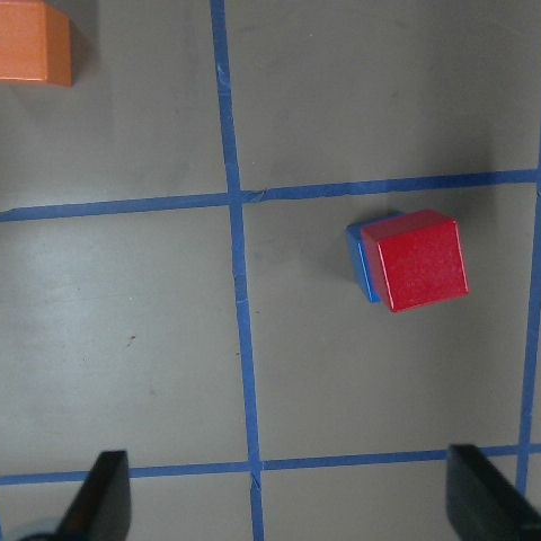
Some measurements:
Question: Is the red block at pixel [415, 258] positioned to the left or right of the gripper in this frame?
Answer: right

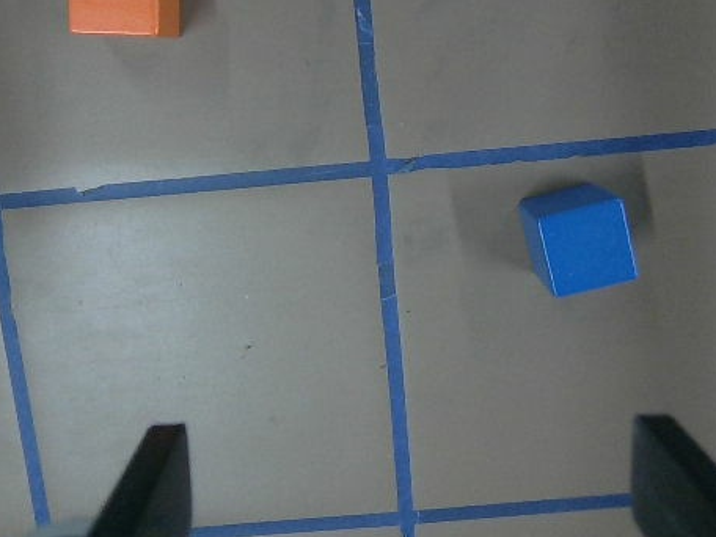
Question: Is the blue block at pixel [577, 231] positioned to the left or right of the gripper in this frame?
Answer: right

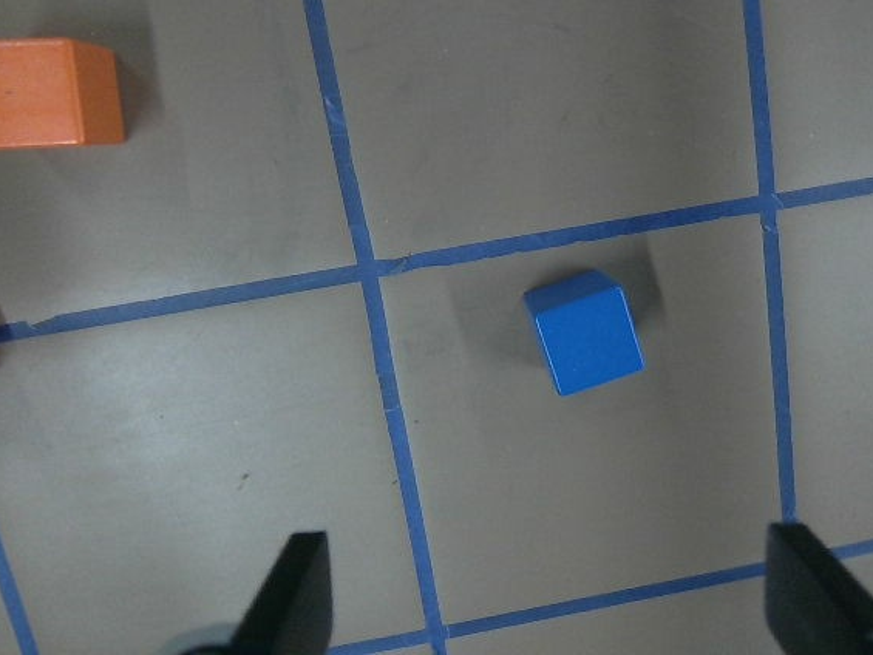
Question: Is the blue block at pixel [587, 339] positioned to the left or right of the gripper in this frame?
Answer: right

